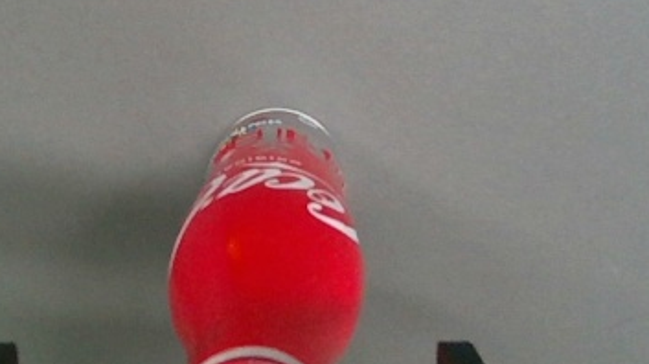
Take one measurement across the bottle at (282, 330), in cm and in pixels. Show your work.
Physical span ≈ 4.0 cm
Opposite edges: (174, 330), (353, 331)
Span in pixels = sqrt((353 - 174)^2 + (331 - 330)^2) = 179 px
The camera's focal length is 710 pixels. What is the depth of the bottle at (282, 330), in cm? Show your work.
Distance from the camera = focal length * physical span / span in pixels = 710 * 4.0 / 179 = 15.9 cm
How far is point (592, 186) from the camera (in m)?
0.290
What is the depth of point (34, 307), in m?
0.305
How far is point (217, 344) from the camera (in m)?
0.135
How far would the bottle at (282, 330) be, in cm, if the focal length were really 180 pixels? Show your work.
Distance from the camera = focal length * physical span / span in pixels = 180 * 4.0 / 179 = 4.0 cm
